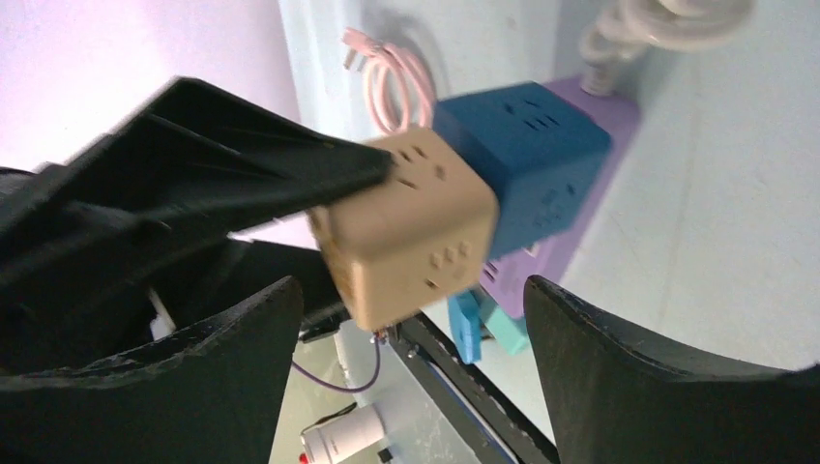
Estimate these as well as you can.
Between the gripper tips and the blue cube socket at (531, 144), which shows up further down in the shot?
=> In the shot, the gripper tips appear further down.
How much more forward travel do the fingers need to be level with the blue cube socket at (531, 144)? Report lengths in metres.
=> 0.054m.
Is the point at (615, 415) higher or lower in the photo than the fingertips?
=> In the photo, the point at (615, 415) appears lower than the fingertips.
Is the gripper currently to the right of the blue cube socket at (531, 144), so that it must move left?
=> no
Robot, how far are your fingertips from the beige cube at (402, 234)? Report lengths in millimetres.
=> That's about 23mm.
